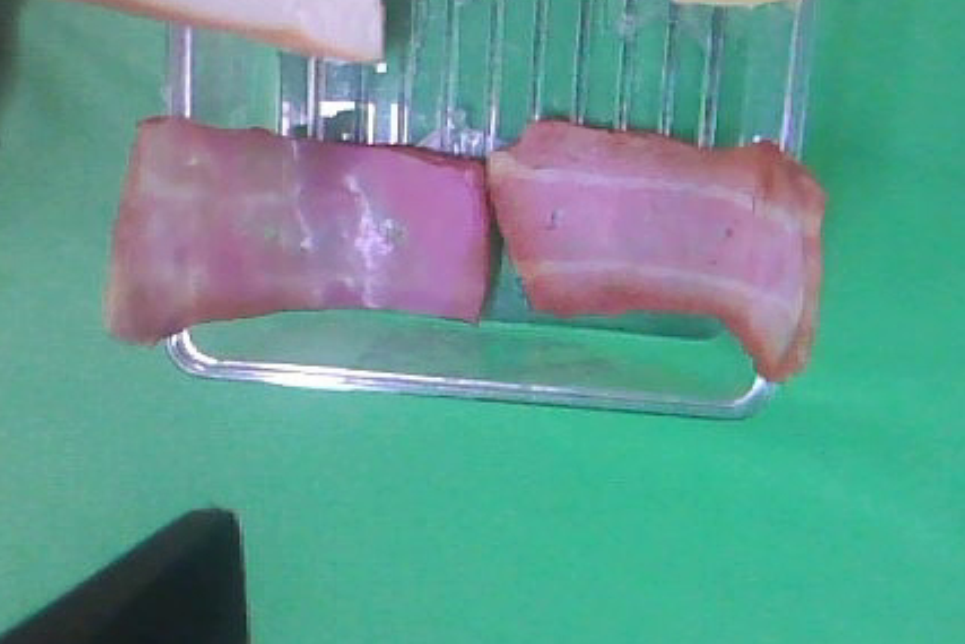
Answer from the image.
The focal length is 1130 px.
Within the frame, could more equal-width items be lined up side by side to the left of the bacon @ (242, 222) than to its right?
No
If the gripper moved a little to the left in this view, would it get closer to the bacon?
Yes
